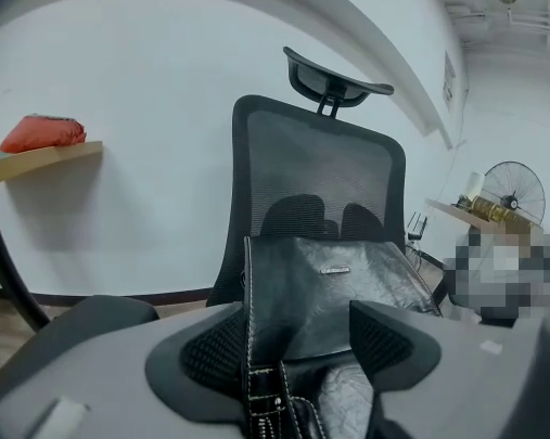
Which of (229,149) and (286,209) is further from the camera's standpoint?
(229,149)

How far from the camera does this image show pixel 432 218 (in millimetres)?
1334

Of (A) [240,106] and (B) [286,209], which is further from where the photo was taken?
(A) [240,106]

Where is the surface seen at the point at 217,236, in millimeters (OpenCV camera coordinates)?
(-239, 70, 665)

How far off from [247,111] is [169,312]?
877 millimetres

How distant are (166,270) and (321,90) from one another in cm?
88.6

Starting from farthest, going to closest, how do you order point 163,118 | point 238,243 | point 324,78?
point 163,118 → point 324,78 → point 238,243

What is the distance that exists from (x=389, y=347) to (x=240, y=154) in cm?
38.0

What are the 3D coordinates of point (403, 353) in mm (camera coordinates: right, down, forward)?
(44, 48, 36)

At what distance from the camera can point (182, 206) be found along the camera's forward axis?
22.17 inches

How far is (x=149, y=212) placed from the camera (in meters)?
0.516

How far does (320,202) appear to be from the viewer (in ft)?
1.128

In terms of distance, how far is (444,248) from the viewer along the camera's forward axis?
1.226 m

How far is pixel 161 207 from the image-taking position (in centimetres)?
52.9

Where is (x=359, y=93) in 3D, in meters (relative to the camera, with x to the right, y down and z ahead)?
(0.274, -0.436, 0.438)

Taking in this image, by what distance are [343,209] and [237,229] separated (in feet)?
0.767

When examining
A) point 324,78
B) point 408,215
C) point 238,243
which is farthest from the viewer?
point 408,215

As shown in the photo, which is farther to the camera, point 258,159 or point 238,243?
point 258,159

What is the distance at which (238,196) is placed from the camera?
0.316 m

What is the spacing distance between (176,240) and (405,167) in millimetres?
840

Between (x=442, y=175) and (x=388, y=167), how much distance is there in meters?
1.850

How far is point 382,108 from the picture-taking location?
29.53 inches

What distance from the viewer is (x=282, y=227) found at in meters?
0.317
